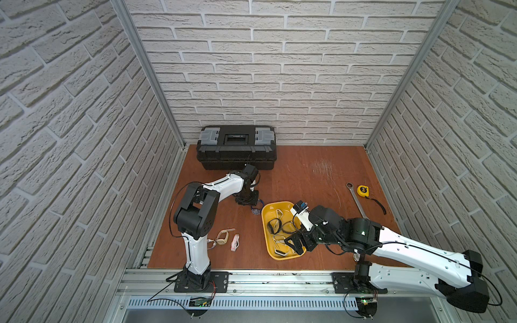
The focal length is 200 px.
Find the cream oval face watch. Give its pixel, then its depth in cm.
(277, 252), 81.4 cm
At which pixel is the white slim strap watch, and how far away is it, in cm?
(279, 214), 91.1 cm
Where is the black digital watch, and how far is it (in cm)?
(273, 225), 88.6 cm
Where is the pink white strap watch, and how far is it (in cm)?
(234, 244), 81.6 cm
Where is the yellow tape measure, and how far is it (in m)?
(363, 191), 0.996 m
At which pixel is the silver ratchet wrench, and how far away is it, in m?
(349, 185), 1.041 m
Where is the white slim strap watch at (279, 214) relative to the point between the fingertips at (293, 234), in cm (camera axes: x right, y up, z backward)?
-3.4, 2.0, -20.5
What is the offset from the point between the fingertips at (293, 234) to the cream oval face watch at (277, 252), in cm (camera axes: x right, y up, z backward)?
-5.1, -11.3, -10.9
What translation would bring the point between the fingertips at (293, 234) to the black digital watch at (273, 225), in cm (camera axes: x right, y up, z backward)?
-6.3, -2.5, -18.1
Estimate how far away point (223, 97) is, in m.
1.023
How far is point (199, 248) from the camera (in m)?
0.560
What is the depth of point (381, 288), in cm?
62.5
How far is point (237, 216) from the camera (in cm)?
93.5
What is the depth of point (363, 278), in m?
0.645
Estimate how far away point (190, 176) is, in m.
1.083
